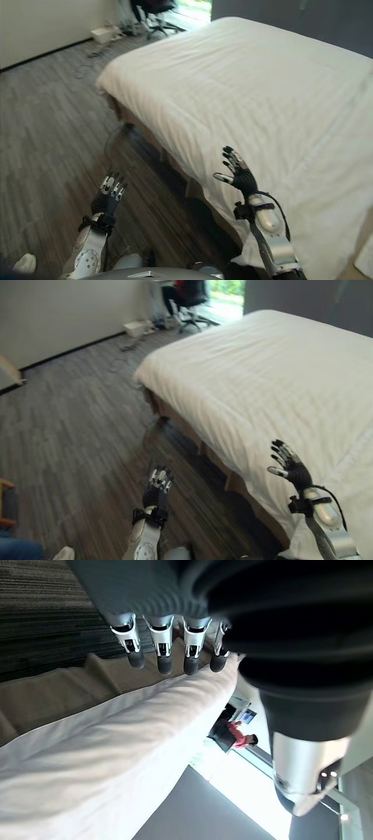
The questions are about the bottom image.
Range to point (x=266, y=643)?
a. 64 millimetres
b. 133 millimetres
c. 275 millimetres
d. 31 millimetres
a
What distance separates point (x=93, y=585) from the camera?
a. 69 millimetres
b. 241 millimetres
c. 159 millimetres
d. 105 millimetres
a
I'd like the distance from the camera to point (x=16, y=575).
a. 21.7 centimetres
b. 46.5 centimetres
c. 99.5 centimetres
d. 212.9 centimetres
b
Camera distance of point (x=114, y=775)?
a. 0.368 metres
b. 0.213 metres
a
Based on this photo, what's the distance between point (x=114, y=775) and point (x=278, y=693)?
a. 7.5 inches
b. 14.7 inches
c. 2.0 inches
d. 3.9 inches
b
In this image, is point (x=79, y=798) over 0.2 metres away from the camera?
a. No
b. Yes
b
